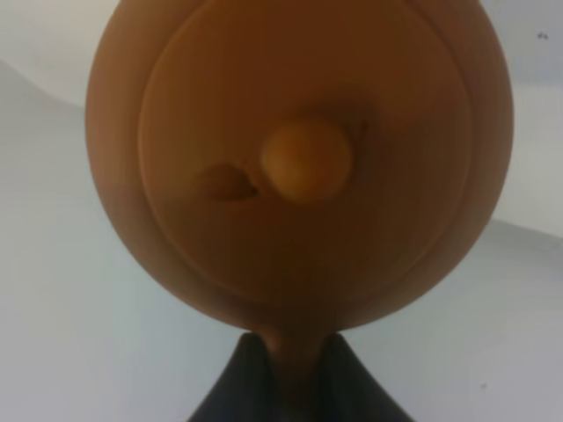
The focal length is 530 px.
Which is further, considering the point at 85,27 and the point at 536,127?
the point at 85,27

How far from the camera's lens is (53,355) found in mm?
450

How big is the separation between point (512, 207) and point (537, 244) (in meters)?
0.044

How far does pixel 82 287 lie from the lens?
18.01 inches

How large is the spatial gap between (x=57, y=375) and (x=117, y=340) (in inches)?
2.15

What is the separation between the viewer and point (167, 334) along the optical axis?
0.463 m

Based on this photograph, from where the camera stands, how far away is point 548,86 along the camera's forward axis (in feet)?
0.713

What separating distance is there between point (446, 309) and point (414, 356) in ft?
0.131

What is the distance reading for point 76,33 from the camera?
0.372 meters

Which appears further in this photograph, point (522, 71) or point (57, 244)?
point (57, 244)

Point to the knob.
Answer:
[307, 160]

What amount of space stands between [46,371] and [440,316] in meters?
0.321

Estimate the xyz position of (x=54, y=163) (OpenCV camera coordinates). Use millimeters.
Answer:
(-192, -39, 459)

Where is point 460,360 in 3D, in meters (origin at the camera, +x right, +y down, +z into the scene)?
(0.124, 0.105, 0.371)

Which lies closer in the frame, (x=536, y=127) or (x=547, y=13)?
(x=547, y=13)

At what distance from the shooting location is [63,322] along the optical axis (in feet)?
1.486

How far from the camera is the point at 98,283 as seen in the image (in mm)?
459

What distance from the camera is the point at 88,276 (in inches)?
18.05
